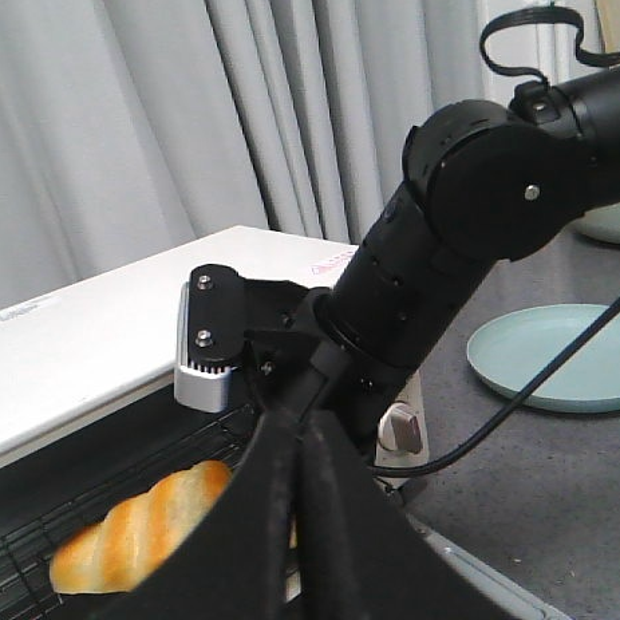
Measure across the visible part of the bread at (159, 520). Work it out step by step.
Real size ≈ 11.8 cm
Endpoints: (62, 592), (230, 469)
Apparent size = √((230 - 62)² + (592 - 469)²) = 208 px
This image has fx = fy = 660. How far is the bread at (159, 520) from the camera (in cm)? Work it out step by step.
Distance = focal length · real size / apparent size = 660 · 11.8 / 208 = 37.4 cm
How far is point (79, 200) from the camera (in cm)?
63.4
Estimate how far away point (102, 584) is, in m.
0.368
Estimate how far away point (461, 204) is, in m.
0.257
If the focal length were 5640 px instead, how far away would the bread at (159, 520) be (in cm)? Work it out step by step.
Distance = focal length · real size / apparent size = 5640 · 11.8 / 208 = 320.0 cm
